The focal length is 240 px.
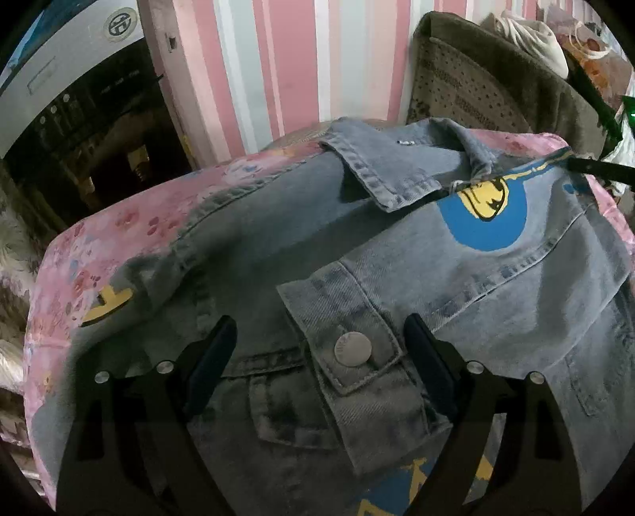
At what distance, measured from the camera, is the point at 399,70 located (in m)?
0.574

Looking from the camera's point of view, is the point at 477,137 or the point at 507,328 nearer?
the point at 507,328

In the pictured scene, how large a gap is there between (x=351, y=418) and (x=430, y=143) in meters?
0.257

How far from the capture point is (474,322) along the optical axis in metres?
0.113

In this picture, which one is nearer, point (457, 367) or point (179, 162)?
point (457, 367)

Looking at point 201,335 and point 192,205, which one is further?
point 192,205

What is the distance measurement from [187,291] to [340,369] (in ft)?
0.334

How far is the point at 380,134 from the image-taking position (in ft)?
0.591

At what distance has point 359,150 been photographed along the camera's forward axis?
0.162 metres

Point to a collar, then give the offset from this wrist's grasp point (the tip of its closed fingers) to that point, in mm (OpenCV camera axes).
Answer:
[380, 170], offset (41, -90, 20)

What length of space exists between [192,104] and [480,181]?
2.177 feet

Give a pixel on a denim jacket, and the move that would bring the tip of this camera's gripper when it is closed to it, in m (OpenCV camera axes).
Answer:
(396, 254), offset (0.042, -0.035, -0.006)

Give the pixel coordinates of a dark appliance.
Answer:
(79, 119)

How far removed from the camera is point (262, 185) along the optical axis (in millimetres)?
143

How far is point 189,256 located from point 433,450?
15.7 cm

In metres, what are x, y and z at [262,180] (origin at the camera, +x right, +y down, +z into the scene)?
(-0.034, -0.046, 0.145)

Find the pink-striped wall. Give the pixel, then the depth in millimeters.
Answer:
(278,59), 477 millimeters

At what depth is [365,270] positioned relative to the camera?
118 millimetres

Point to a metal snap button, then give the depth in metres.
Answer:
[352, 349], 0.099 metres

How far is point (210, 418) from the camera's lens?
3.78 inches

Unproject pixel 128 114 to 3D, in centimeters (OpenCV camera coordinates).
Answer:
(-27.3, -20.3, 23.0)

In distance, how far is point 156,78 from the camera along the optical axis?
0.205 m
